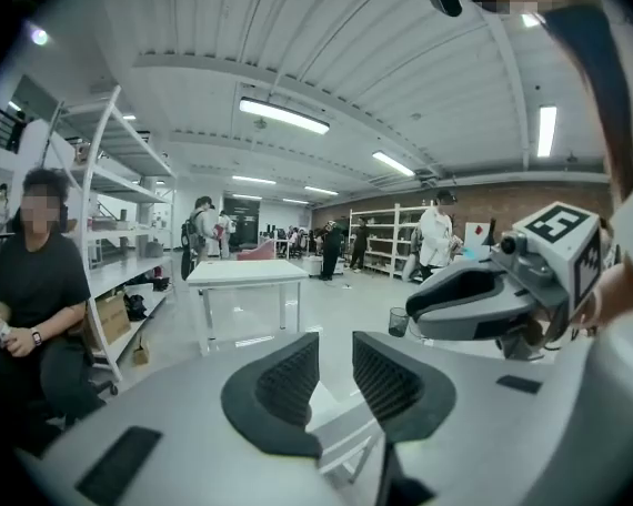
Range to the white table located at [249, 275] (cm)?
110 centimetres

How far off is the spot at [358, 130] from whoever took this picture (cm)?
237 centimetres

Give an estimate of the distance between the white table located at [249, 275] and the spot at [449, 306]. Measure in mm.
1150 millimetres

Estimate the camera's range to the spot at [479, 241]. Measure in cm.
232 centimetres

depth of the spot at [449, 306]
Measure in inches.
4 inches

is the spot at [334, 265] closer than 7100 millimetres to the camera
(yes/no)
Yes

